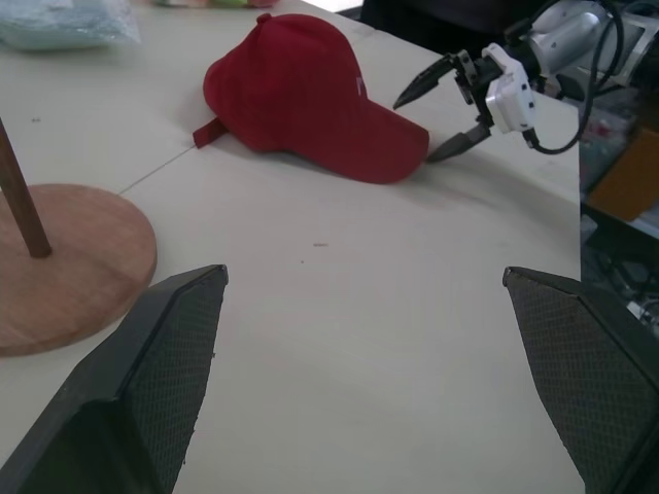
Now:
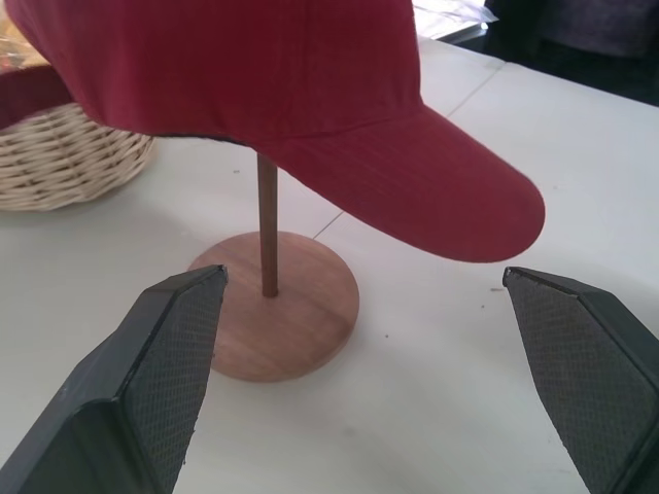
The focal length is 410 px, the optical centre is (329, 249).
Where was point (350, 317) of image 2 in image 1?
[139, 276]
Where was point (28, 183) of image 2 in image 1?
out of view
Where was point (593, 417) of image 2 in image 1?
on the gripper
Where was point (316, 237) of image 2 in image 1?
[124, 191]
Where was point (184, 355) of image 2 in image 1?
on the gripper
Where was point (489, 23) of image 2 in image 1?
out of view
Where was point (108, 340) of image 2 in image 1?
on the gripper
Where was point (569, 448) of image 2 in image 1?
on the gripper
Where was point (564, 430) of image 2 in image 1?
on the gripper
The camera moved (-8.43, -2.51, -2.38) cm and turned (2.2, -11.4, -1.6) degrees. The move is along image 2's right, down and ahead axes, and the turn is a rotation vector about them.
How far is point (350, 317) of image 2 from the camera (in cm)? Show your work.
In image 1: (139, 276)
Lens distortion: small
Without the rotation = (139, 276) rotated by (-2.2, 11.4, 1.6) degrees = (230, 286)
Shift in x = 230 - 350 = -120 px
Pixels from centre = 230 - 329 = -99 px
Depth = (focal length * move right - pixels from centre * move ahead) / shift = (410 * (-8.43) - (-99) * (-2.38)) / (-120) = (-3456.3 - 235.62) / (-120) = -3691.92 / (-120) = 30.8 cm
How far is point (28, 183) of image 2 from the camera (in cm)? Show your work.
In image 1: out of view, so can't triangulate
Estimated depth: about 33.9 cm
